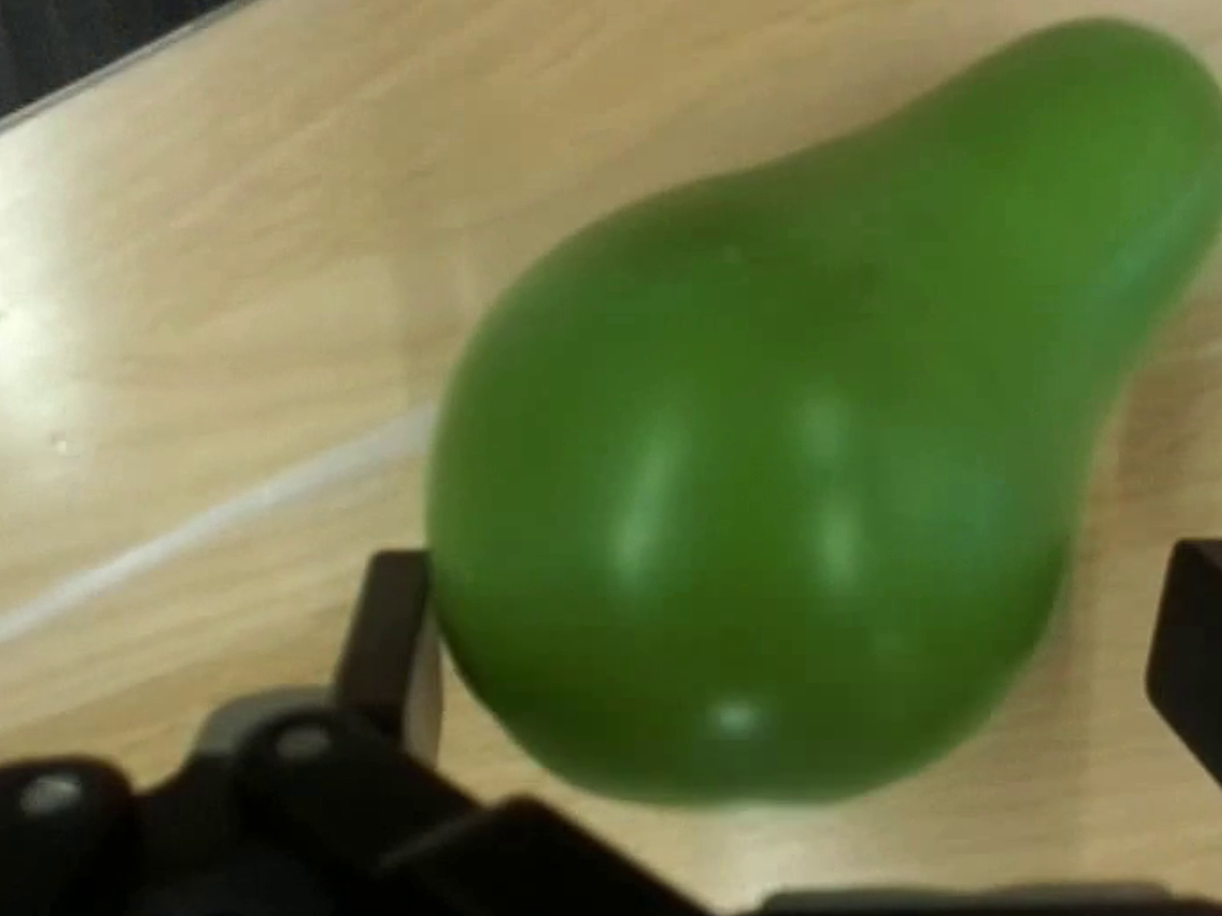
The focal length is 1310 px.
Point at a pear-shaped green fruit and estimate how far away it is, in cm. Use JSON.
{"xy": [785, 383], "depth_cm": 11.8}
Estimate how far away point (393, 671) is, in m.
0.124
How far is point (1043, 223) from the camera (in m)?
0.135
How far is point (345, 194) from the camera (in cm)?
17.1
